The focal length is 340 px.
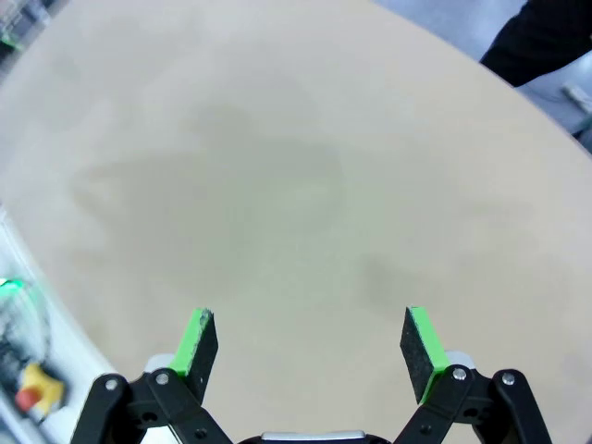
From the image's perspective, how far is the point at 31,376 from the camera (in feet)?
1.453

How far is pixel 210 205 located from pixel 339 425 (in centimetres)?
27.9

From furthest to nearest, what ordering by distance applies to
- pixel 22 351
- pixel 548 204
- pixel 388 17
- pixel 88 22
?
1. pixel 22 351
2. pixel 88 22
3. pixel 388 17
4. pixel 548 204

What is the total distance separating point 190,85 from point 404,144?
280 millimetres

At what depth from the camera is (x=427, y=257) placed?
330 mm

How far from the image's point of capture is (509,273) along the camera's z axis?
1.031 feet

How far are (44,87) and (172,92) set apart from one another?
307mm

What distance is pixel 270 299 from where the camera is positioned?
343 mm

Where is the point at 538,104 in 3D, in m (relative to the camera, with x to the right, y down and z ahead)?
(1.193, -0.616, 1.263)

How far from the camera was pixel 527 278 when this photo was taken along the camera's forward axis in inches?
12.20

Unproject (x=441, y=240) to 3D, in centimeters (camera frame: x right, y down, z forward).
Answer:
(15.2, 1.3, 33.0)

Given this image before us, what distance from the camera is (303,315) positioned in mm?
336

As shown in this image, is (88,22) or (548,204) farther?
(88,22)

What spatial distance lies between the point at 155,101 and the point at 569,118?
5.987 ft

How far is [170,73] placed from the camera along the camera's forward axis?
1.327 feet

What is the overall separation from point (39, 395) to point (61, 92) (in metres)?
0.543

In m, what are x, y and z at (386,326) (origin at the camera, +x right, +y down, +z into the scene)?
(0.091, 0.100, 0.324)

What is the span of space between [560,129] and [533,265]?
0.191 metres

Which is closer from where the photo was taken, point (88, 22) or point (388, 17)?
point (388, 17)

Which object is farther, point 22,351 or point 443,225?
point 22,351

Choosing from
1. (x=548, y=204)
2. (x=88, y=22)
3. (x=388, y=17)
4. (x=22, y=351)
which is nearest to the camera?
(x=548, y=204)

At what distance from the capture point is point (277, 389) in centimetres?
32.6

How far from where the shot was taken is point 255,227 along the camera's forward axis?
14.05 inches
